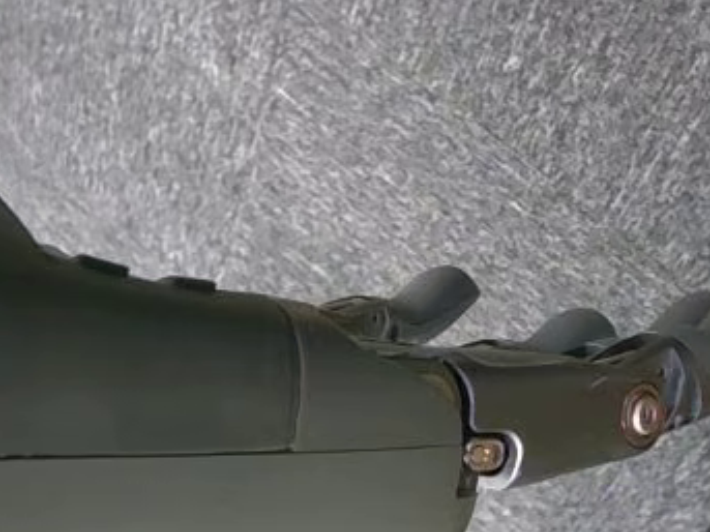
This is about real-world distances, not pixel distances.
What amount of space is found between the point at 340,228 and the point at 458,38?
289 mm

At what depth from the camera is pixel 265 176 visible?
1051mm

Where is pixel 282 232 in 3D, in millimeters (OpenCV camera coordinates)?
(-78, -39, 1075)

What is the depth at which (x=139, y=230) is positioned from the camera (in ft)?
4.167

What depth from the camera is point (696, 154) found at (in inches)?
26.80

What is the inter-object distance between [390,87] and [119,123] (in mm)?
450

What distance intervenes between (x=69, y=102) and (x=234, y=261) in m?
0.308

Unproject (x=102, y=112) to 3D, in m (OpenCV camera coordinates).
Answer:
(-0.305, -0.193, 1.201)

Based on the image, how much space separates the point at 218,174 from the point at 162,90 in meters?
0.116

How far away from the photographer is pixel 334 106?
0.928 metres

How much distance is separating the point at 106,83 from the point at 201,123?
16.0cm

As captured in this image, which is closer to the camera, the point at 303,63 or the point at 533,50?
the point at 533,50

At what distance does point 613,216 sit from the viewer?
0.761 m

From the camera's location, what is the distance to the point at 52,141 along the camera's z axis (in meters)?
1.307

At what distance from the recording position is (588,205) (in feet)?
2.540

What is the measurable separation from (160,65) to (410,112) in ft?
1.177

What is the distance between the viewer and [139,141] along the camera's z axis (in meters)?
1.176

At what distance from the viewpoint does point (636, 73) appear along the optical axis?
0.687 m

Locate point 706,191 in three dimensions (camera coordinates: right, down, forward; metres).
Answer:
(0.286, -0.060, 0.689)

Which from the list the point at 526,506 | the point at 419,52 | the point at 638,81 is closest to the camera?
the point at 638,81

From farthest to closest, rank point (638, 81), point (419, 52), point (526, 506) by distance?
point (526, 506) > point (419, 52) > point (638, 81)

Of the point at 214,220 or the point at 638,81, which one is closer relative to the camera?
the point at 638,81
